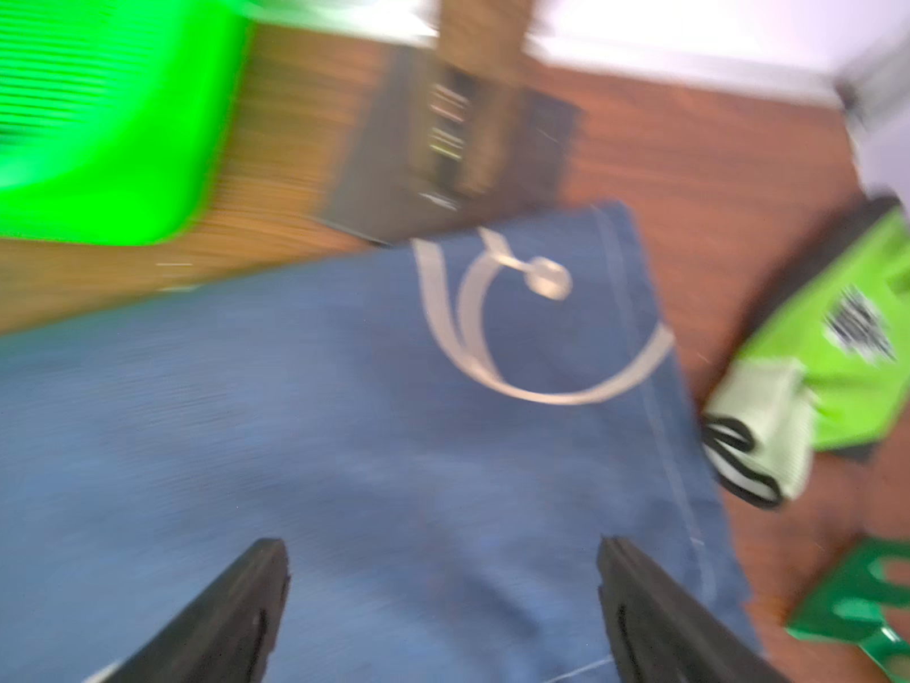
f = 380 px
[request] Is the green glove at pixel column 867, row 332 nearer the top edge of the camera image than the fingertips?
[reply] yes
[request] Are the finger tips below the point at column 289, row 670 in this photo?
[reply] no
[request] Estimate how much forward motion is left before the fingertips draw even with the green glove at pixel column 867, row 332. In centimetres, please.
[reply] 14.5
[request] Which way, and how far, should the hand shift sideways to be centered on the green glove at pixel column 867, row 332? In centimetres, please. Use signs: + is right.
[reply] +26.8
